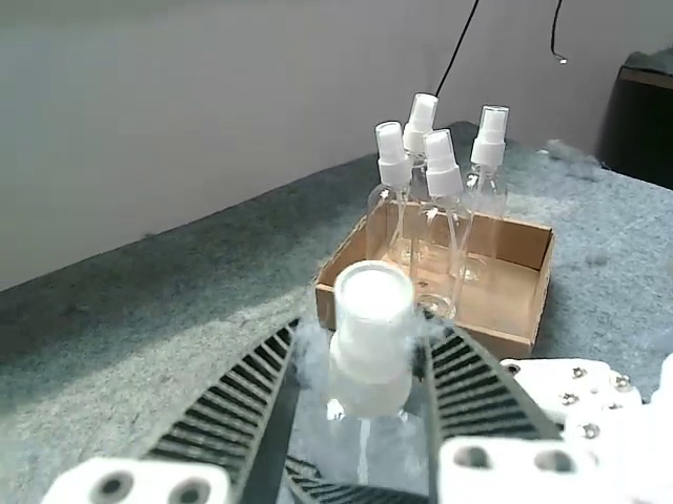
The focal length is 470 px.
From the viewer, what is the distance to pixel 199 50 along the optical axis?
44.3cm

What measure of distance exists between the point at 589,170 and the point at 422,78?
24.6 cm

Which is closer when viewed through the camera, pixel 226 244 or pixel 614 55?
pixel 226 244

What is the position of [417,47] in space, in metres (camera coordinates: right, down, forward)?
(0.107, -0.266, 0.623)

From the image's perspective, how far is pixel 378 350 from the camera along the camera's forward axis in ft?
0.368

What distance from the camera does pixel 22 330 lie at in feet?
1.235

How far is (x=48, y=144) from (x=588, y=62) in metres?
0.958

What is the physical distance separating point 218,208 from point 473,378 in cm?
46.3

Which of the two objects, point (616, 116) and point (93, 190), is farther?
point (616, 116)

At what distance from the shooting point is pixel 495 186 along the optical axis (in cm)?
36.9

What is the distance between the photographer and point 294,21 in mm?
492

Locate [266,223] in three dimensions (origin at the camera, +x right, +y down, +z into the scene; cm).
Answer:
(-7.4, -3.0, 50.3)

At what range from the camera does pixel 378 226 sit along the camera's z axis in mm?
359

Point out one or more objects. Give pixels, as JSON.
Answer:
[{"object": "cardboard box", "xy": [536, 275]}]

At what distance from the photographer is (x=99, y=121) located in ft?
1.352

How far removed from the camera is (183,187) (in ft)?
1.603

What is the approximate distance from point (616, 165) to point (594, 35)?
17.86 inches

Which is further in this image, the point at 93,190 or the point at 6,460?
the point at 93,190
